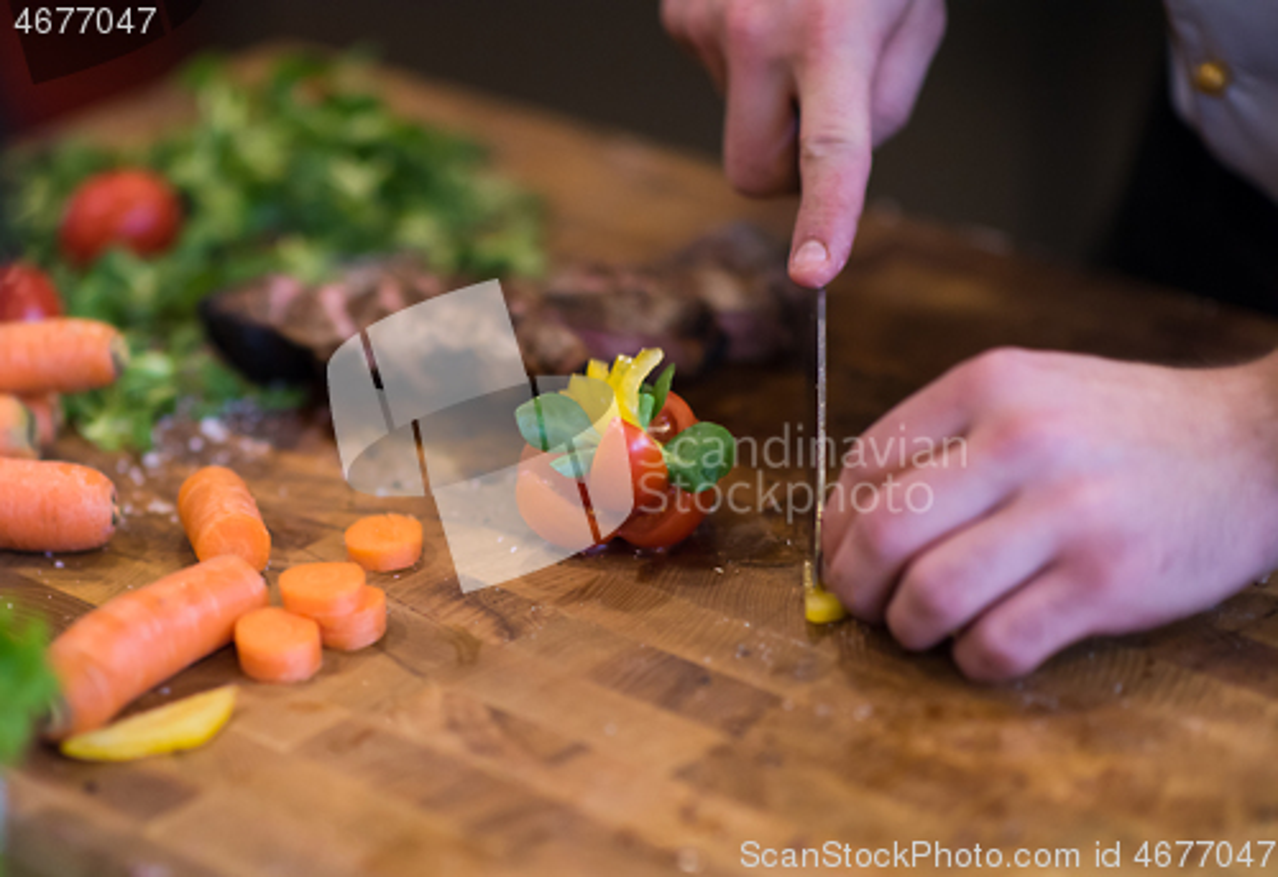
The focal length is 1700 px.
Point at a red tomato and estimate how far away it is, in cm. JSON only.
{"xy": [121, 216], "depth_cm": 64.3}
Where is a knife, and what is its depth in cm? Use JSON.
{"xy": [821, 464], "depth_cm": 44.4}
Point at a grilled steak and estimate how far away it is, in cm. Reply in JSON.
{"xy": [545, 313], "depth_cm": 53.2}
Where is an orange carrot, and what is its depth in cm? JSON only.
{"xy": [146, 640], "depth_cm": 39.4}
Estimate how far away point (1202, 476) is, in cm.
40.6
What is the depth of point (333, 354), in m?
0.530
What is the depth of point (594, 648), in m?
0.418
